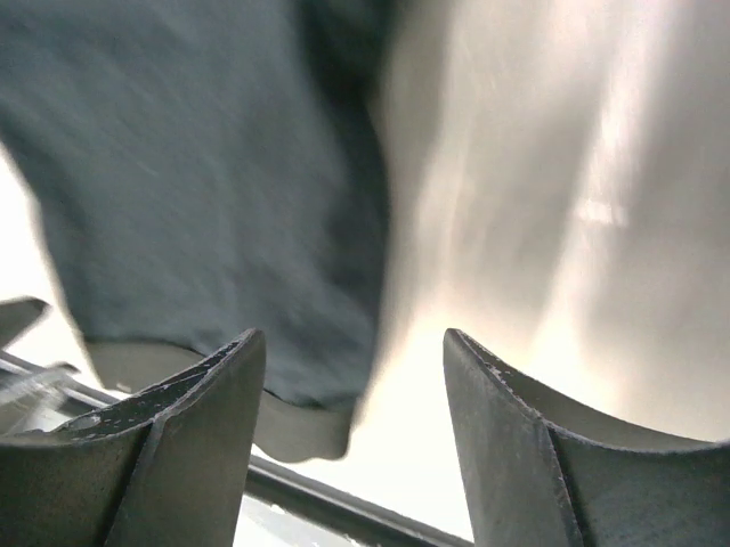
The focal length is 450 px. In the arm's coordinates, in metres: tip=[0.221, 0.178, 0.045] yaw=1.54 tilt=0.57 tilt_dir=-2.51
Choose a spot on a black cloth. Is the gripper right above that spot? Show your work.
Black cloth: at (191, 141)
Spot straight below the gripper: (386, 293)
Error right in the picture ~ -0.082 m
Error up in the picture ~ 0.055 m
Picture right, in the arm's axes = (cos(yaw), sin(yaw)) = (cos(1.54), sin(1.54)) = (0.031, 1.000)
Picture up, in the arm's axes = (-sin(yaw), cos(yaw)) = (-1.000, 0.031)
Move = error right * picture right + error up * picture up = -0.082 * (0.031, 1.000) + 0.055 * (-1.000, 0.031) = (-0.058, -0.080) m
Goal = tip + move = (0.221, 0.178) + (-0.058, -0.080) = (0.163, 0.098) m
Length of the move = sqrt((-0.058)**2 + (-0.080)**2) = 0.099 m
Lined up (within 0.02 m)? 0.099 >= 0.02, so no
